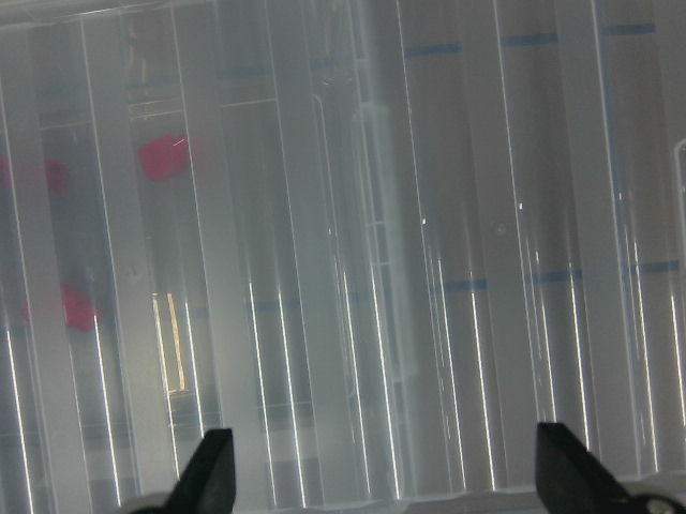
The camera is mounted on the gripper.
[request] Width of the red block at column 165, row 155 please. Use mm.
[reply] 49 millimetres
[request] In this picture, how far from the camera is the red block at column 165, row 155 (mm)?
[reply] 505 millimetres
